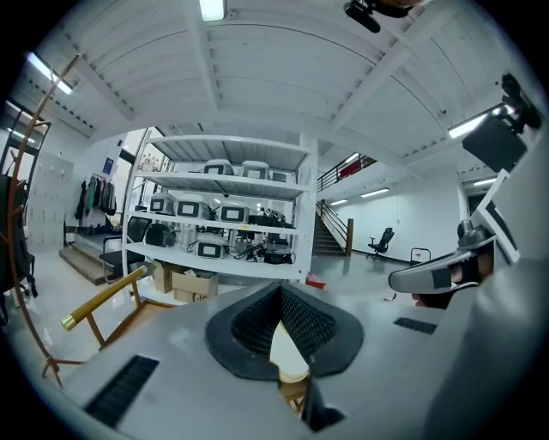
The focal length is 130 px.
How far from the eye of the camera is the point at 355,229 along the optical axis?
4.85 meters

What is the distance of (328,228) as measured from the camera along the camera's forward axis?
5493 millimetres

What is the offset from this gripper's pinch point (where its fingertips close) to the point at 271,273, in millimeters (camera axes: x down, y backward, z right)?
(440, -1015, -60)

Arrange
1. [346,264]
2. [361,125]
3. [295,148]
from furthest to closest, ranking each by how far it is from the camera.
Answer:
[346,264] > [361,125] > [295,148]

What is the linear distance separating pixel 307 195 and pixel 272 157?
2.165 ft

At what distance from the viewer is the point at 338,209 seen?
19.764 feet

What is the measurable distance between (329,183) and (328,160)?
1.12 m

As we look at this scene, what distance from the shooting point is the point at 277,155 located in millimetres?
1411

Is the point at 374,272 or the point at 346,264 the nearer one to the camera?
the point at 374,272

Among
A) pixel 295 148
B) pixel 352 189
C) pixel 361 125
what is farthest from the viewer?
pixel 352 189

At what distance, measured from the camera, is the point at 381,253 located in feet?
11.81

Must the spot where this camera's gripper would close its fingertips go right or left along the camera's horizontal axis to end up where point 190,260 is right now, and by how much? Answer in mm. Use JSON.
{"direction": "left", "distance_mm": 816}

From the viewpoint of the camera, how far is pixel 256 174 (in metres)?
1.24

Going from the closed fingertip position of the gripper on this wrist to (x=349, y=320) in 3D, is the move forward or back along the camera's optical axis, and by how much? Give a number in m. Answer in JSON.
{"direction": "back", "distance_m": 0.061}

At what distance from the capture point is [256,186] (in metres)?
1.36

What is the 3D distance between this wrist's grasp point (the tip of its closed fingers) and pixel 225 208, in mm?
1262

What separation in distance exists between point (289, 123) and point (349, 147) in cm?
119.3

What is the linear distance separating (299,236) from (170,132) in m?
6.74

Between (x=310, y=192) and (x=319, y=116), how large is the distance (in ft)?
5.10

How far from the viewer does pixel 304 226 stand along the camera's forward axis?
1.31 m

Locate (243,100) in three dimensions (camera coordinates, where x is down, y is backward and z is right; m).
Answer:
(-1.796, -1.536, -0.516)

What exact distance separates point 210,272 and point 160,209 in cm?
89.8

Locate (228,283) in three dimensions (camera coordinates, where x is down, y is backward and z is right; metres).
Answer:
(0.857, -1.581, -0.651)

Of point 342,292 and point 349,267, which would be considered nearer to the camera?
point 342,292

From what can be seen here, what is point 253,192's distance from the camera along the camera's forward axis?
5.296 ft

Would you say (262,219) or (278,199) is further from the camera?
(278,199)

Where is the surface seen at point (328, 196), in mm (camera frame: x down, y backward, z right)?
(-1051, -5685, 2373)
